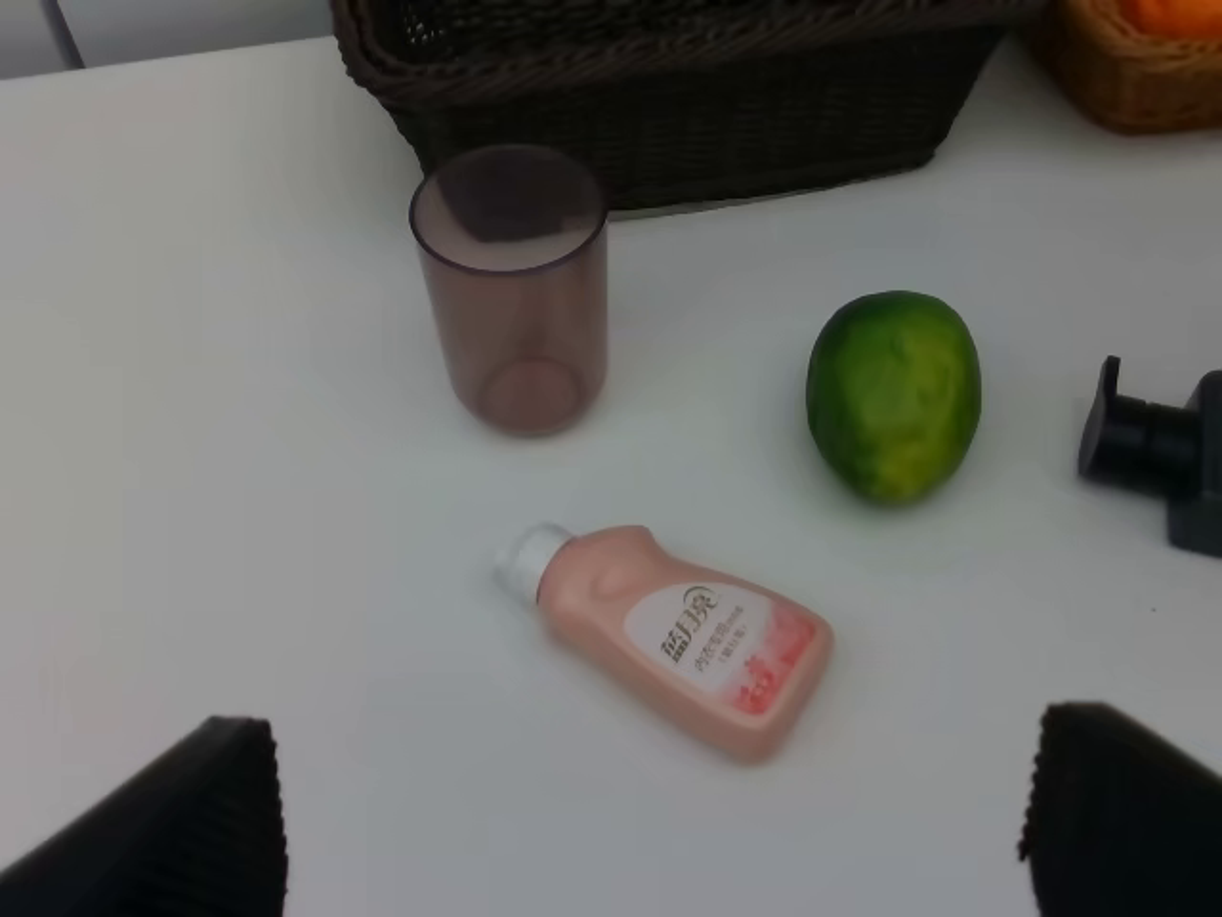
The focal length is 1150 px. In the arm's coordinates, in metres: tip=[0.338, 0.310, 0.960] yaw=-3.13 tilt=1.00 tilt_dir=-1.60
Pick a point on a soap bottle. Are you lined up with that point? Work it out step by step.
Soap bottle: pixel (680, 637)
Spot straight below the gripper: below the picture
Offset right in the picture: about 0.030 m
Offset up in the picture: about 0.121 m
Picture right, in the arm's axes = (cos(yaw), sin(yaw)) = (cos(-3.13), sin(-3.13)) = (-1.000, -0.012)
Picture up, in the arm's axes = (-sin(yaw), cos(yaw)) = (0.012, -1.000)
Move = offset right * picture right + offset up * picture up = 0.030 * (-1.000, -0.012) + 0.121 * (0.012, -1.000) = (-0.029, -0.121) m
Target = tip + move = (0.338, 0.310) + (-0.029, -0.121) = (0.309, 0.189) m
Distance to move = sqrt((-0.029)^2 + (-0.121)^2) = 0.124 m
Lined up (within 0.02 m)? 0.124 >= 0.02, so no
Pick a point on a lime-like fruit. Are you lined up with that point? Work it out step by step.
Lime-like fruit: pixel (894, 390)
Spot straight below the gripper: below the picture
Offset right in the picture: about 0.107 m
Offset up in the picture: about 0.206 m
Picture right, in the arm's axes = (cos(yaw), sin(yaw)) = (cos(-3.13), sin(-3.13)) = (-1.000, -0.012)
Picture up, in the arm's axes = (-sin(yaw), cos(yaw)) = (0.012, -1.000)
Move = offset right * picture right + offset up * picture up = 0.107 * (-1.000, -0.012) + 0.206 * (0.012, -1.000) = (-0.105, -0.207) m
Target = tip + move = (0.338, 0.310) + (-0.105, -0.207) = (0.233, 0.103) m
Distance to move = sqrt((-0.105)^2 + (-0.207)^2) = 0.232 m
Lined up (within 0.02 m)? 0.232 >= 0.02, so no
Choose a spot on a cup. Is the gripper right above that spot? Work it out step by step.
Cup: pixel (514, 287)
Spot straight below the gripper: below the picture
Offset right in the picture: about -0.026 m
Offset up in the picture: about 0.224 m
Picture right, in the arm's axes = (cos(yaw), sin(yaw)) = (cos(-3.13), sin(-3.13)) = (-1.000, -0.012)
Picture up, in the arm's axes = (-sin(yaw), cos(yaw)) = (0.012, -1.000)
Move = offset right * picture right + offset up * picture up = -0.026 * (-1.000, -0.012) + 0.224 * (0.012, -1.000) = (0.029, -0.224) m
Target = tip + move = (0.338, 0.310) + (0.029, -0.224) = (0.367, 0.086) m
Distance to move = sqrt(0.029^2 + (-0.224)^2) = 0.226 m
Lined up (within 0.02 m)? 0.226 >= 0.02, so no
